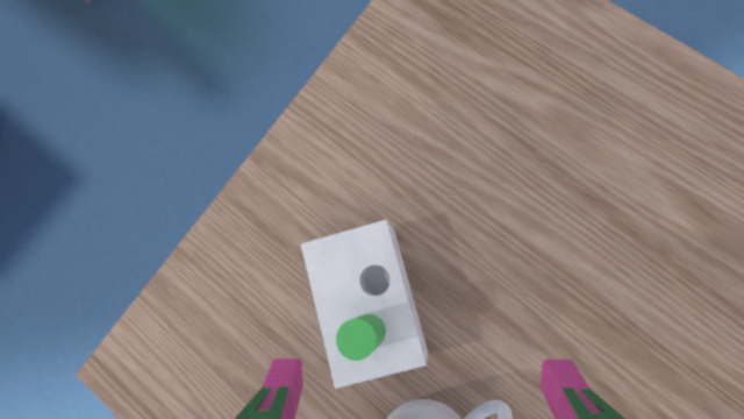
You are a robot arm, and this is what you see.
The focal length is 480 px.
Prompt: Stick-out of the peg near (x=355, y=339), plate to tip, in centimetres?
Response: 6.4 cm

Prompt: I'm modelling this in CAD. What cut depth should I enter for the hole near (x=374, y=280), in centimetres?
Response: 2.8 cm

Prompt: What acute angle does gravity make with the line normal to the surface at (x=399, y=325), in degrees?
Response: 0 degrees

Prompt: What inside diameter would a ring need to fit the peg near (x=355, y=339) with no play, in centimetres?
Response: 2.8 cm

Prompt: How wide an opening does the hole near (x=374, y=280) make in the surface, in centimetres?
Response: 2.6 cm

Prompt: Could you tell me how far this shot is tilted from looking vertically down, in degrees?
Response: 12 degrees

